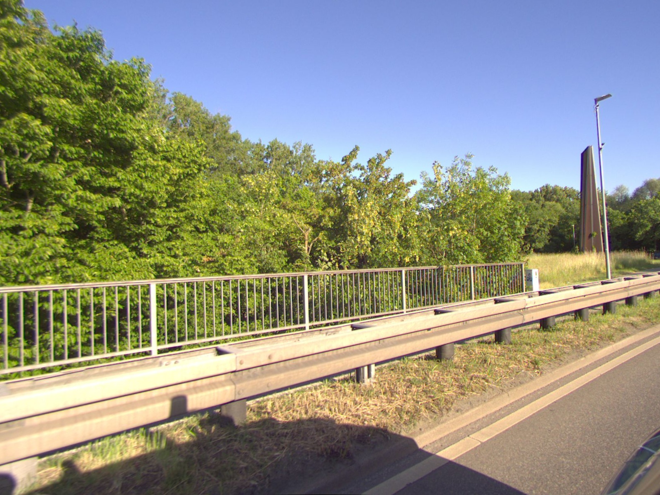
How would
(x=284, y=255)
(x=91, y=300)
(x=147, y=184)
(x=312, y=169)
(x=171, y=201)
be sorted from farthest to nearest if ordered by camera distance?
(x=312, y=169) → (x=284, y=255) → (x=171, y=201) → (x=147, y=184) → (x=91, y=300)

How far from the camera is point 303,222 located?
15270mm

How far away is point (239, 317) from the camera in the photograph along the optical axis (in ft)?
48.9

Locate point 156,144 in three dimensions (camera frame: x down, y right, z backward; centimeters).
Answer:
(-298, -523, -1222)

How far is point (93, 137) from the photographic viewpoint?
789 centimetres

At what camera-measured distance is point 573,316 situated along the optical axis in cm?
730

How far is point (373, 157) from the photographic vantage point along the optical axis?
1568 cm

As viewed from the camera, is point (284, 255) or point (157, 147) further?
point (284, 255)

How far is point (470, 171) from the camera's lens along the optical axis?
33.9 feet

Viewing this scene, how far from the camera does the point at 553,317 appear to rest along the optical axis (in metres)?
7.96

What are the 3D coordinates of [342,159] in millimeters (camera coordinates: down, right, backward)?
(-3246, 480, -15762)

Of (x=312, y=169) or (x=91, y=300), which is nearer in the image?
(x=91, y=300)

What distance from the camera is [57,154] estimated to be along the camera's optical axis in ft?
26.9

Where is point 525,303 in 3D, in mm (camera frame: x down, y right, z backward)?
(673, 2433, -5150)

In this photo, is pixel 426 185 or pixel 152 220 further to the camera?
pixel 426 185

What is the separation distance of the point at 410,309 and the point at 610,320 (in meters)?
3.49

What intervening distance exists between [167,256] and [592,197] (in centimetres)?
4641

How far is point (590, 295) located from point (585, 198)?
153ft

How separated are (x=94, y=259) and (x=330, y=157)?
9.53 metres

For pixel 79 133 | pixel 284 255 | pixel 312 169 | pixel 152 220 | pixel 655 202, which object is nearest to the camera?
pixel 79 133

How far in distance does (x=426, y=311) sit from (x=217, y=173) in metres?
68.8

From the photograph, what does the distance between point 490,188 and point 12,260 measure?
10.2 meters

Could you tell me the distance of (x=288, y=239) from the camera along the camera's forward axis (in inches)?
607
